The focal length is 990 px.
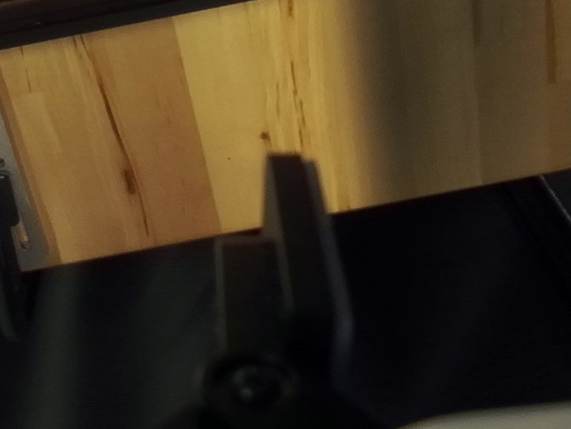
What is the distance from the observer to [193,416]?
0.107 metres

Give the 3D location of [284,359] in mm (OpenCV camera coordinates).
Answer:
(0, 16, 107)

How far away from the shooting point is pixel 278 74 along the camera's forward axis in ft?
1.599

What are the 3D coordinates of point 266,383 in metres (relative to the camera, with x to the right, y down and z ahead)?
(-0.002, 0.018, 0.103)

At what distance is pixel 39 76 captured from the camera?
0.472 m

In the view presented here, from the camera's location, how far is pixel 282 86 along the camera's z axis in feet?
1.609

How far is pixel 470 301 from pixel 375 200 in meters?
0.209

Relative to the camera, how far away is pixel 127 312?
2.065 ft

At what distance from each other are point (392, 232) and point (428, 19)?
11.57 inches

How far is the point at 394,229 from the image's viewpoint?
2.477ft

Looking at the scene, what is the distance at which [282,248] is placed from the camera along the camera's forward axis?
121 mm

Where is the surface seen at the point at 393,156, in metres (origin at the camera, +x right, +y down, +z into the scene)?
(0.055, -0.030, 0.519)

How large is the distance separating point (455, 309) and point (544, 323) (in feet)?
0.198

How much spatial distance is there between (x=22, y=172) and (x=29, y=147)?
0.015 meters

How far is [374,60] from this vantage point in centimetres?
48.9

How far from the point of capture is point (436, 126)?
1.682ft

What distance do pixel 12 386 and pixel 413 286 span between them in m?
0.288
